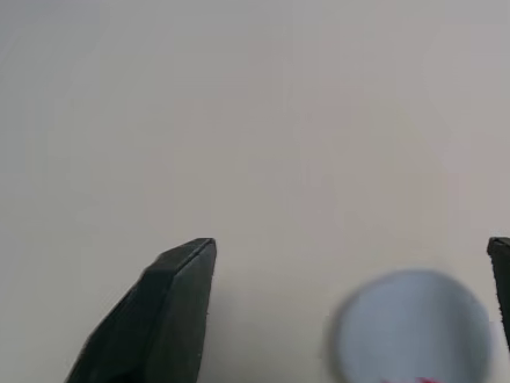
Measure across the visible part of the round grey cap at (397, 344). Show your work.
Actual span ≈ 5.0 cm
Opposite edges: (329, 335), (491, 357)
Apparent span = √((491 - 329)² + (357 - 335)²) = 163 px
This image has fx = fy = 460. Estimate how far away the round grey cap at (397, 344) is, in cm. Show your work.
Depth = focal length × actual span / apparent span = 460 × 5.0 / 163 = 14.1 cm
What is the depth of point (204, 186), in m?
0.21
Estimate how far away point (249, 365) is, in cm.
15.4
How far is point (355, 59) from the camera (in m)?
0.23
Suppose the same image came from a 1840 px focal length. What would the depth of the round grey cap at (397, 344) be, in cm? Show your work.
Depth = focal length × actual span / apparent span = 1840 × 5.0 / 163 = 56.4 cm
